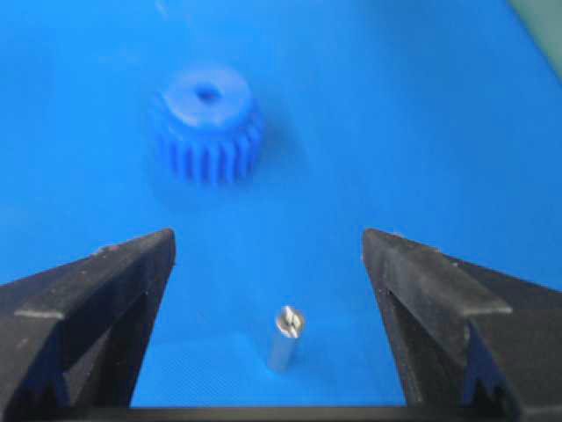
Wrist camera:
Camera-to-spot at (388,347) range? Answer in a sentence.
In camera coordinates, the spot at (388,347) has a depth of 0.283 m.
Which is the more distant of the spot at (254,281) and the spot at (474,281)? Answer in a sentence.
Of the spot at (254,281) and the spot at (474,281), the one sitting further away is the spot at (254,281).
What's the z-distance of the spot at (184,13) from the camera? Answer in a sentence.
The image puts the spot at (184,13) at a depth of 0.424 m.
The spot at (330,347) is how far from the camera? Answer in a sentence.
From the look of it, the spot at (330,347) is 0.279 m from the camera.
